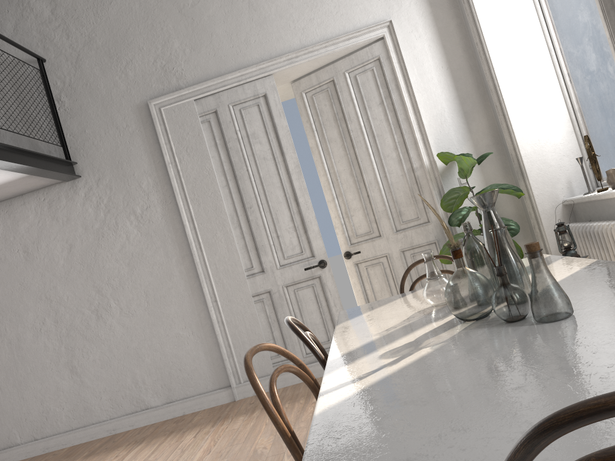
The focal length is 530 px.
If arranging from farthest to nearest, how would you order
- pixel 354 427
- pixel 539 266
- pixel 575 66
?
pixel 575 66, pixel 539 266, pixel 354 427

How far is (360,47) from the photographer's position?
16.4 ft

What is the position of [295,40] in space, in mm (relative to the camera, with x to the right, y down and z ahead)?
(-114, -1802, 4930)

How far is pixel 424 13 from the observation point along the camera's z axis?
4817 mm

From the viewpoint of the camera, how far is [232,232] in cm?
499

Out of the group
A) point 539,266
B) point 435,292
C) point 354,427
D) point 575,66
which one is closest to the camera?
point 354,427

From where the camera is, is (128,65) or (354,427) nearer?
(354,427)

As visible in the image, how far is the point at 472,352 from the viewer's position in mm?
1350

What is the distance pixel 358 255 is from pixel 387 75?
5.62 ft

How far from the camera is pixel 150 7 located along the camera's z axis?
5061mm

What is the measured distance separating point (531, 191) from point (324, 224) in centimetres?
4221

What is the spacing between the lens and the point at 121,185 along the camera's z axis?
5.09 meters

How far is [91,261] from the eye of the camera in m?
5.12

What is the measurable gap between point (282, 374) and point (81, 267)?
2.19 meters

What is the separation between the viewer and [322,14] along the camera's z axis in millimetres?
4904

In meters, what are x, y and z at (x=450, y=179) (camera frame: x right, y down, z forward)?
(1.29, -0.50, 4.79)

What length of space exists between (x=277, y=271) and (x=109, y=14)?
294cm

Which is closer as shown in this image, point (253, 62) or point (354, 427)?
point (354, 427)

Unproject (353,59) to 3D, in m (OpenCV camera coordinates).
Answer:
(0.43, -1.65, 5.02)

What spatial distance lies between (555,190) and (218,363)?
10.9 ft

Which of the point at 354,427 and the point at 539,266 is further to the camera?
the point at 539,266

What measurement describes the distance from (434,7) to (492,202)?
3.49 m

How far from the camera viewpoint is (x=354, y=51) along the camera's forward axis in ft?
16.5
